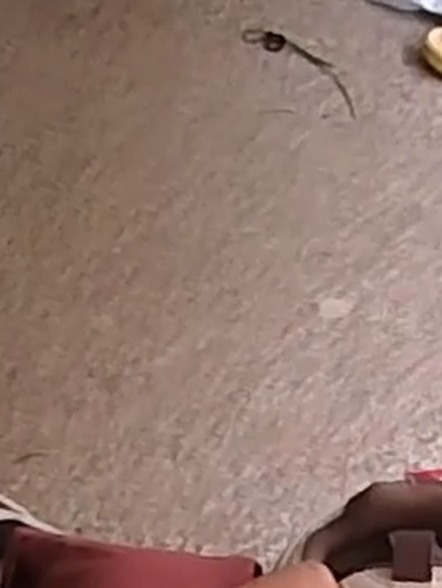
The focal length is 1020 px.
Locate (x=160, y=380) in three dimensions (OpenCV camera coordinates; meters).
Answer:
(-0.063, 0.090, 1.051)

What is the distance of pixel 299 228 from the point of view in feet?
3.92

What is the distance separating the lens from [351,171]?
4.153ft

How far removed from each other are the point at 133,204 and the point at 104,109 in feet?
0.59

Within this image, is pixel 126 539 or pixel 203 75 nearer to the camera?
pixel 126 539

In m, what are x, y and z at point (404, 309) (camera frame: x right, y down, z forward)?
(0.198, 0.019, 1.106)

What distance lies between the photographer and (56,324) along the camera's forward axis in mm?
1110

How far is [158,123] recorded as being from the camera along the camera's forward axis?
1325 mm

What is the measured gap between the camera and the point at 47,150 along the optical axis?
129.3cm

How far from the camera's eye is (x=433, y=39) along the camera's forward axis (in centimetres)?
140.1

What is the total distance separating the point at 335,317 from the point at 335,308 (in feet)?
0.05

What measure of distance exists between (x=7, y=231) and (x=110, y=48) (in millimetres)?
363

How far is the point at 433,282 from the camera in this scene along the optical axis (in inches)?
44.50

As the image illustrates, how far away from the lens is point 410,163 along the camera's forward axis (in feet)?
4.19

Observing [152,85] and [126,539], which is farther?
[152,85]

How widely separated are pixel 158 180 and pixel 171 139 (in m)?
0.07

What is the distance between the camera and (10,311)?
1.12 m

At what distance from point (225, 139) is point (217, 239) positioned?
17.6 cm

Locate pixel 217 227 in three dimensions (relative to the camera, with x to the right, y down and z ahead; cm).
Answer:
(-0.4, -7.5, 120.2)

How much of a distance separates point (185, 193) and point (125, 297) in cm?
17.3
